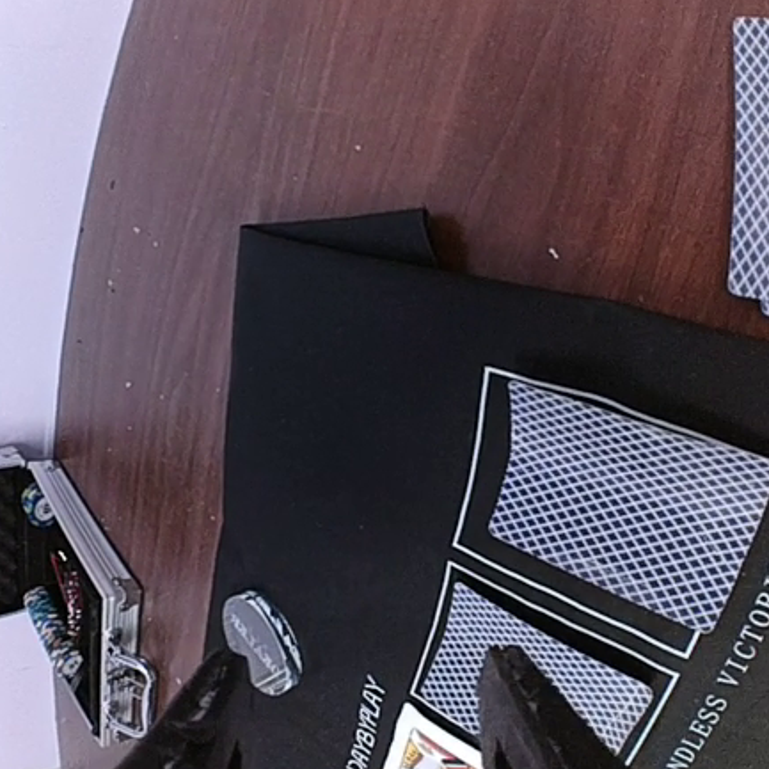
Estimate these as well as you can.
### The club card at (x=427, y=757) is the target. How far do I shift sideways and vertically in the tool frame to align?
right 3.0 centimeters, down 16.2 centimeters

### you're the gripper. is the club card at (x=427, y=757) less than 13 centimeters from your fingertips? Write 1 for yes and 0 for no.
0

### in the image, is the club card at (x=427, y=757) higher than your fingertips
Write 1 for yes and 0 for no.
0

